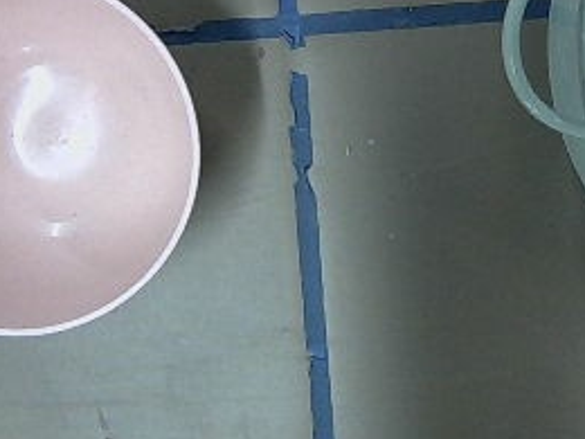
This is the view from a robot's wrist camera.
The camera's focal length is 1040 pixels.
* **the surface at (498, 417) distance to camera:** 50.1 cm
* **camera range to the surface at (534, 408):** 49.9 cm
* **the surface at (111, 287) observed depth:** 45.0 cm
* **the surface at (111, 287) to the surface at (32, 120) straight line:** 9.2 cm
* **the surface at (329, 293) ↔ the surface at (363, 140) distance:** 7.4 cm
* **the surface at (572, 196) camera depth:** 48.2 cm
